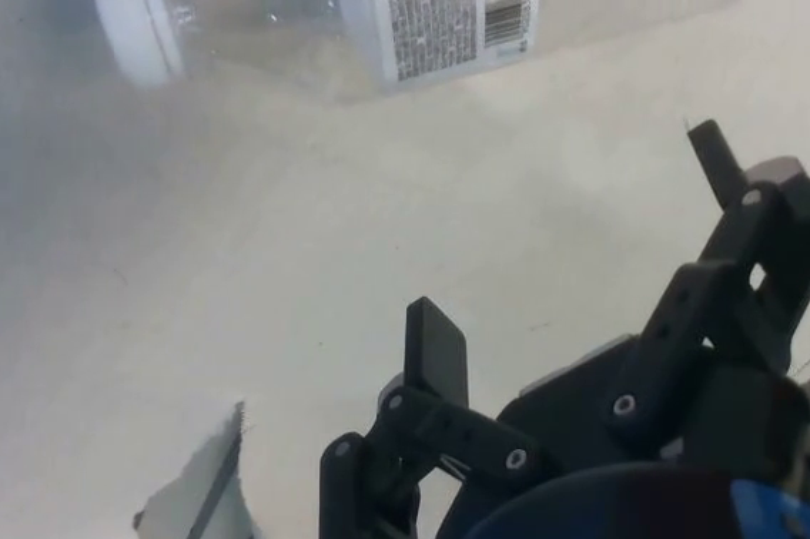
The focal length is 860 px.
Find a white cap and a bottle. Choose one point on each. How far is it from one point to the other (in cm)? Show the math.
White cap: at (140, 34), depth ~ 24.3 cm
Bottle: at (471, 39), depth ~ 25.8 cm
Offset across the image ~ 9.2 cm
Depth offset = 25.8 - 24.3 = 1.5 cm
Straight-line distance = sqrt(offset across the image**2 + depth offset**2) = sqrt(9.2**2 + 1.5**2) = 9.3 cm
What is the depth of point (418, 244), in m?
0.40
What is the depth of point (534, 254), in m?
0.44
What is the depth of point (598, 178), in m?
0.41
